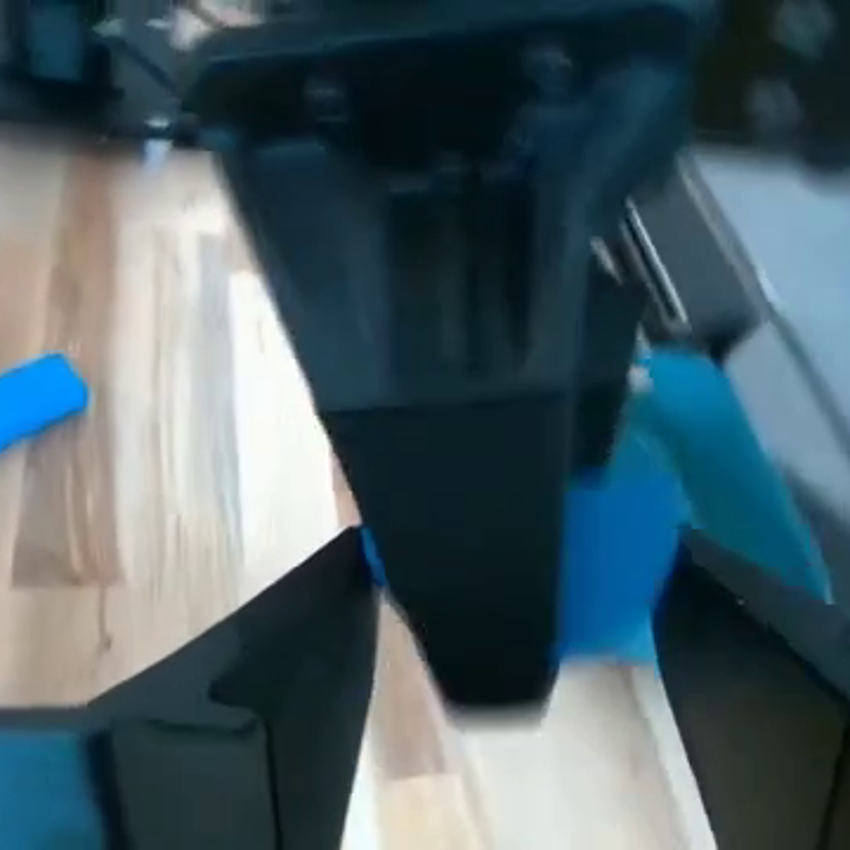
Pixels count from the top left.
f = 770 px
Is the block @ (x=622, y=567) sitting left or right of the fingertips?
right
